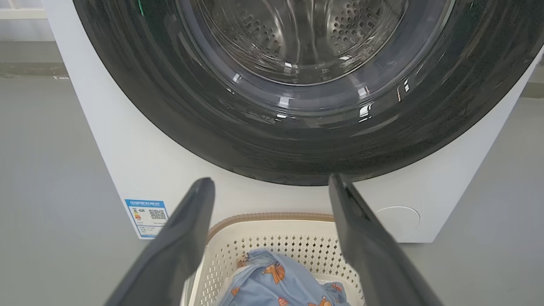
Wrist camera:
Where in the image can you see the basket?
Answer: [268, 226]
